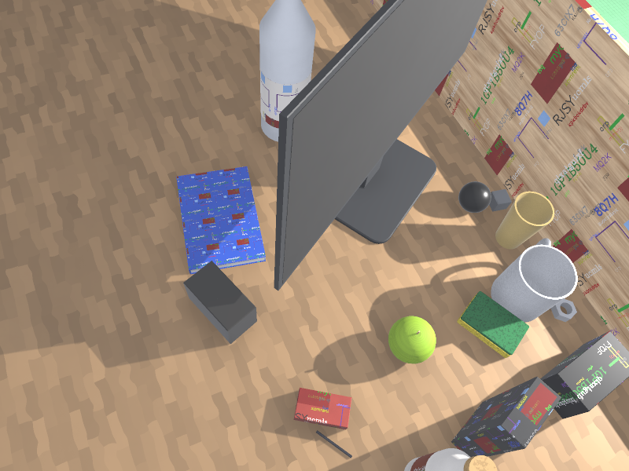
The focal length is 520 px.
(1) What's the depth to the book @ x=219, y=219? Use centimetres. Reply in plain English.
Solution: That's 88.7 cm.
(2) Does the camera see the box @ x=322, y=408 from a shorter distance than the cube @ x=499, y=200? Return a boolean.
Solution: true
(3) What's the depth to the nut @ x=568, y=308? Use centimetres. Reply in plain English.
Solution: Around 87.3 cm.
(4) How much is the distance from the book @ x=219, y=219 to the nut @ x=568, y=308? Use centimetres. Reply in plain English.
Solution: That's roughly 61.0 cm.
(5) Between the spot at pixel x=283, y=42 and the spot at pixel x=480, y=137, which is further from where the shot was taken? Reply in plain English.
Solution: It's the spot at pixel x=480, y=137.
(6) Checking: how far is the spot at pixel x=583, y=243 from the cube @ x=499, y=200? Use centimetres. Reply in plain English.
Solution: Around 32.8 cm.
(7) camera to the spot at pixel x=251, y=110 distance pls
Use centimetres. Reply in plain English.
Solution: Close to 102.4 cm.
